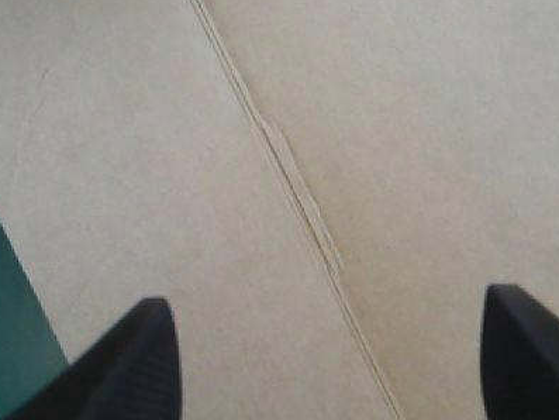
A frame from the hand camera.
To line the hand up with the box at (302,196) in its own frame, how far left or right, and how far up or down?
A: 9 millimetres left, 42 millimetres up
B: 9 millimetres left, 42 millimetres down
B
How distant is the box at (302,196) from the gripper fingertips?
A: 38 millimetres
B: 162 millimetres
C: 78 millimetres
B
